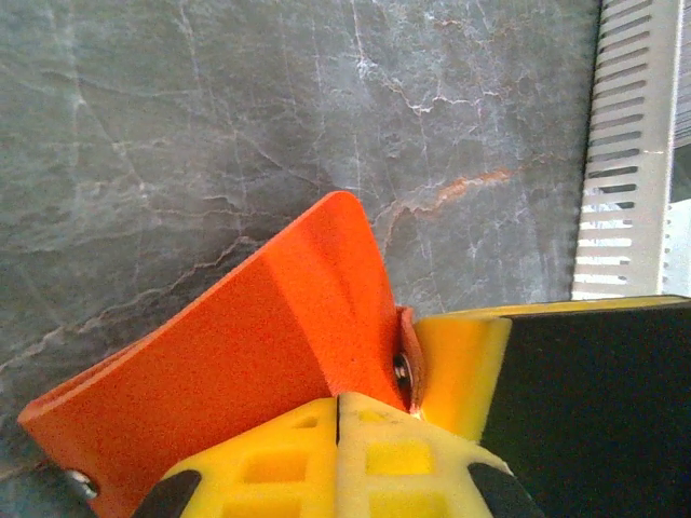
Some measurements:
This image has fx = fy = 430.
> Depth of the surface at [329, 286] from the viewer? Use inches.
The distance from the camera to the surface at [329, 286] is 3.6 in.
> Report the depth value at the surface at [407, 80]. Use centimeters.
The surface at [407, 80] is at a depth of 13.1 cm.
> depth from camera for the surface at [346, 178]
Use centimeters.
The distance between the lens and the surface at [346, 178] is 11.4 cm.
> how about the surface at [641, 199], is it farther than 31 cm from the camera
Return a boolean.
False
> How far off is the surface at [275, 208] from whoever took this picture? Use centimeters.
Relative to the camera, the surface at [275, 208] sits at a depth of 9.9 cm.
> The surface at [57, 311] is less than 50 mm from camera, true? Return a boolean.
False
